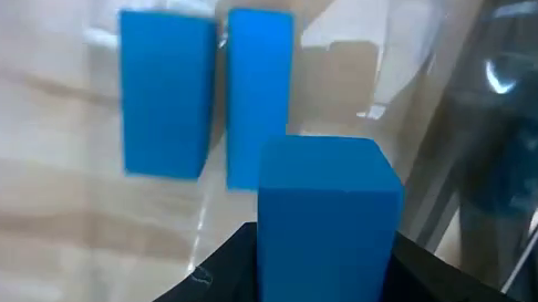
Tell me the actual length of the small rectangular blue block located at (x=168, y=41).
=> ~0.064 m.
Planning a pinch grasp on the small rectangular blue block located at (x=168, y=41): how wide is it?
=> ~0.034 m.
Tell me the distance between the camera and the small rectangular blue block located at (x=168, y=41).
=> ~0.131 m.
